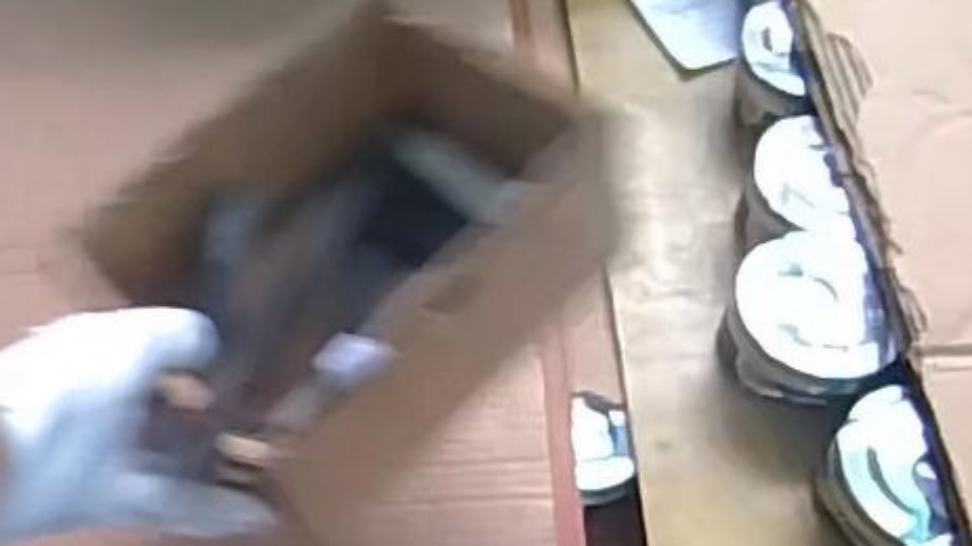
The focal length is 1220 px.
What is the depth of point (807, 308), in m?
0.625
